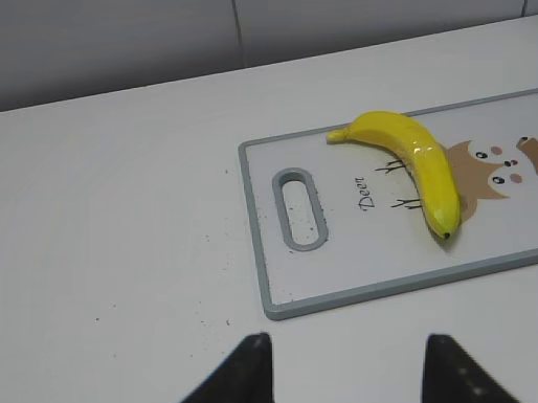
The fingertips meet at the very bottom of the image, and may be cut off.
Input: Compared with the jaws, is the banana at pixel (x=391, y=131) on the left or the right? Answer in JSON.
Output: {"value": "right"}
